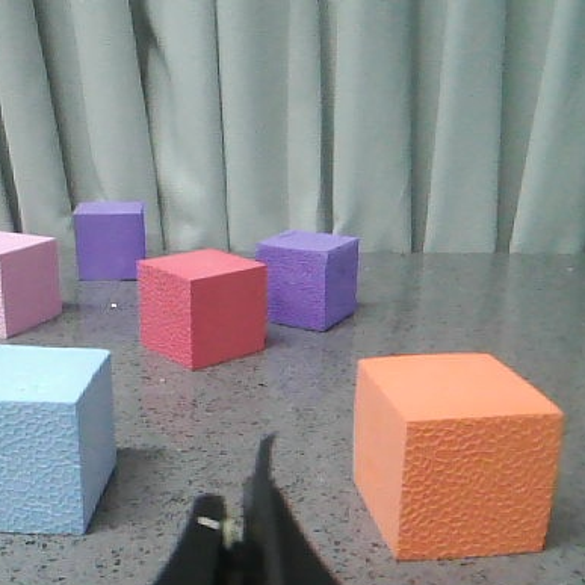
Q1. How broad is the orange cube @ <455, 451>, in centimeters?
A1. about 8.4 cm

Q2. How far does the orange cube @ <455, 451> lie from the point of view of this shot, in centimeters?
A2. about 26.9 cm

